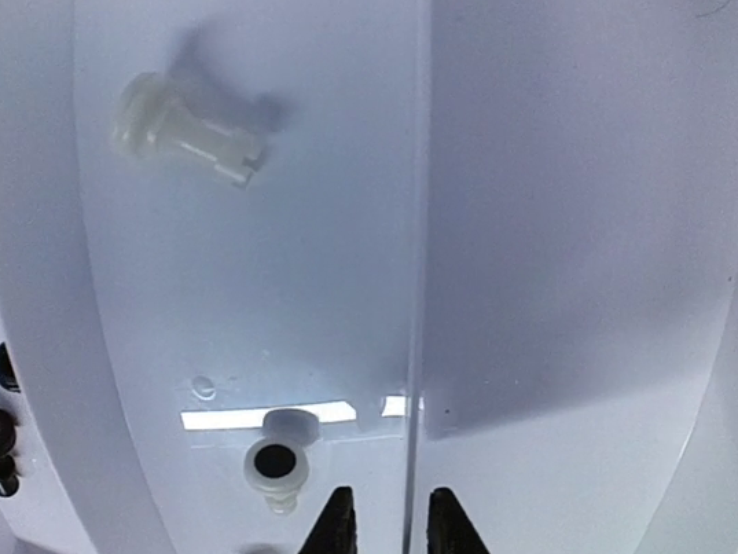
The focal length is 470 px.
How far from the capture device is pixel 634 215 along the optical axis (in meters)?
0.09

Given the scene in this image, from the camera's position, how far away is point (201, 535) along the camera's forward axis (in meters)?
0.13

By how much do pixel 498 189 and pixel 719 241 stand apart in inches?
2.16

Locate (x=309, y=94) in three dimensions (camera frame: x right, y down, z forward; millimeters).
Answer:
(-12, -35, 85)

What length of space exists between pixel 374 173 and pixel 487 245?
0.087 ft

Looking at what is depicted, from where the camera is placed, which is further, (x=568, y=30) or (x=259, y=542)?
(x=259, y=542)

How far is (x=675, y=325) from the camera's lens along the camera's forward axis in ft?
0.30

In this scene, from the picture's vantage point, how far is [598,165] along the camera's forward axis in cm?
8.3

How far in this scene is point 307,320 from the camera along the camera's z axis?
100mm

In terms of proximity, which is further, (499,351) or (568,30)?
(499,351)

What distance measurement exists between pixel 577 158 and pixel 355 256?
0.05 meters

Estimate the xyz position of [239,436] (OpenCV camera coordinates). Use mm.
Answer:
(-34, 41, 113)

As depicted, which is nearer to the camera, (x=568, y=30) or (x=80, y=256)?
(x=568, y=30)

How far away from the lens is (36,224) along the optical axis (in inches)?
3.21

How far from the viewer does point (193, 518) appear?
0.418 feet

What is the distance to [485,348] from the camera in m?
0.10

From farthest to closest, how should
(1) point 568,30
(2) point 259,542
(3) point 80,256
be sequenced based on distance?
(2) point 259,542 → (3) point 80,256 → (1) point 568,30

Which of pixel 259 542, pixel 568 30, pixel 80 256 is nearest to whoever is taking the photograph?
pixel 568 30

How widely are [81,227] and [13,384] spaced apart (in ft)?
0.16

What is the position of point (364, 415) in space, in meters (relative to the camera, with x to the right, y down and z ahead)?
(-0.001, 0.033, 0.108)

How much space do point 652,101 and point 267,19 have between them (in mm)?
79

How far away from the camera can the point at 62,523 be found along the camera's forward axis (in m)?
0.14

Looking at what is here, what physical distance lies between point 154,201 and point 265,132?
30mm
